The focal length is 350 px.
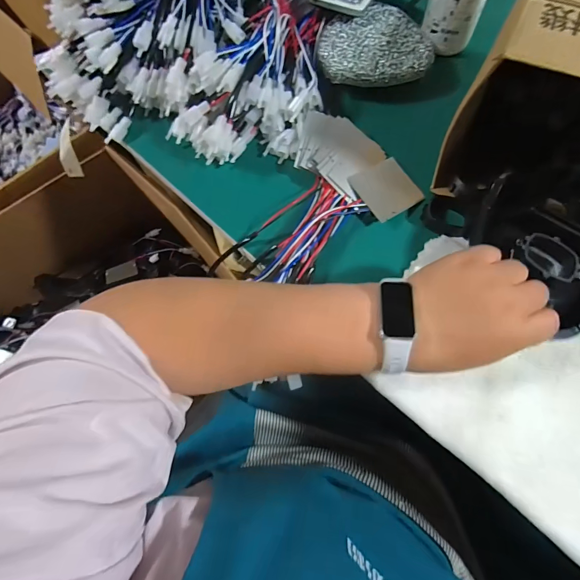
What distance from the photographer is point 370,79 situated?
1.226 feet

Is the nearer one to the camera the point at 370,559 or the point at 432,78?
the point at 370,559

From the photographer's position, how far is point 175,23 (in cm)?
34.8

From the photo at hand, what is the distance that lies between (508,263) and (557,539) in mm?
208

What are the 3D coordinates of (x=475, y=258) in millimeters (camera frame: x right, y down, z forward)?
(132, -23, 242)

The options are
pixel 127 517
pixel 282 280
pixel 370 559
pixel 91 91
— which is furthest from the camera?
pixel 91 91

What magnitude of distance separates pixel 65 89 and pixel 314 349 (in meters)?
0.365

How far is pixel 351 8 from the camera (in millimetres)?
368

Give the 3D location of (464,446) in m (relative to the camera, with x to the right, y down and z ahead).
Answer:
(0.140, 0.124, 0.283)

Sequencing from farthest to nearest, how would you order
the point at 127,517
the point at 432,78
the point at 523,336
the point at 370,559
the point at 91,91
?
the point at 432,78 > the point at 91,91 > the point at 370,559 > the point at 523,336 > the point at 127,517

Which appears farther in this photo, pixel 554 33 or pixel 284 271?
pixel 284 271

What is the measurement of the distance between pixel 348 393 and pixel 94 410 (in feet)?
1.043

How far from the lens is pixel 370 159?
36.6 centimetres

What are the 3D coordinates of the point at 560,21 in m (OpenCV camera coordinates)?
(0.184, -0.183, 0.218)

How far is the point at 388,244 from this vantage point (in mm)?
350

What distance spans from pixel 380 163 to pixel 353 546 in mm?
338

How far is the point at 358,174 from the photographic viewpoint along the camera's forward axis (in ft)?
1.170

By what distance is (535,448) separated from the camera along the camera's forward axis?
279 millimetres

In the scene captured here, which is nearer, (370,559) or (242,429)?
(370,559)

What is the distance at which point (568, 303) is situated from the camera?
0.289 metres

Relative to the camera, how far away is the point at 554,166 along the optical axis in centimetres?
32.6

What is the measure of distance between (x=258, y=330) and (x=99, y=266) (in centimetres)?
70.2

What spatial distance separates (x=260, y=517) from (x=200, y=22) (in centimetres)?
44.4
